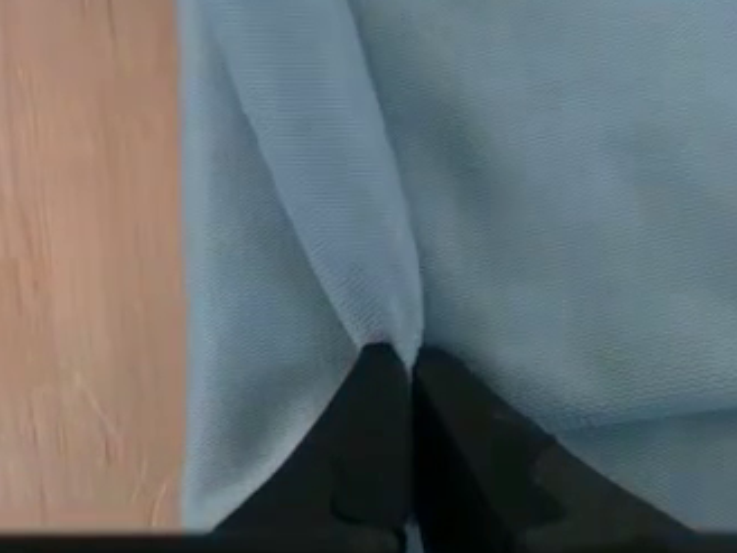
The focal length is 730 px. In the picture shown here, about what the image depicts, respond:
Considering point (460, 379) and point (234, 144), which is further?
point (234, 144)

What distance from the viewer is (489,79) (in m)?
0.115

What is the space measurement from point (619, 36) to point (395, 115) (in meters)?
0.036

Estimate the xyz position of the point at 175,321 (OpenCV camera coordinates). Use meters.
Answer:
(-0.034, 0.008, 0.126)

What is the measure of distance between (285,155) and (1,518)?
87 mm

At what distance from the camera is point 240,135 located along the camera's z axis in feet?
0.403

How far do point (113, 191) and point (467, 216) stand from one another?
0.064 m

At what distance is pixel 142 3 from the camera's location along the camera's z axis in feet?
0.423

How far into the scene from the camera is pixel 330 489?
64 mm

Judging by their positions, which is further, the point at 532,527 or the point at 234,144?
the point at 234,144

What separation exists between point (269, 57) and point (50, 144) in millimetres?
47

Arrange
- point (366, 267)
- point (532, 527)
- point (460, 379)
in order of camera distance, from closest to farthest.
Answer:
1. point (532, 527)
2. point (460, 379)
3. point (366, 267)

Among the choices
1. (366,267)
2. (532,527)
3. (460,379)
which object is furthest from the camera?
(366,267)

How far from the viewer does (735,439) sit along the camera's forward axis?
0.351 ft

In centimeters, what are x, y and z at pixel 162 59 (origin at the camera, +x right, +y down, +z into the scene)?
(-3.7, -3.9, 12.8)

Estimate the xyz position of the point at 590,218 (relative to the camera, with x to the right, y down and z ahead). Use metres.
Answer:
(0.033, -0.009, 0.111)

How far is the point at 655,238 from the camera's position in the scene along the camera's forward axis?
0.357 ft

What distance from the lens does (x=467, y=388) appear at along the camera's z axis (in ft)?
0.294

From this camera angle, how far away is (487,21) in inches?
4.54

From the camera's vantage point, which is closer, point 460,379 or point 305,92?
point 460,379

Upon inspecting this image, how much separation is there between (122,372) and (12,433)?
1.04 inches

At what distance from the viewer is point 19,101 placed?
0.442ft
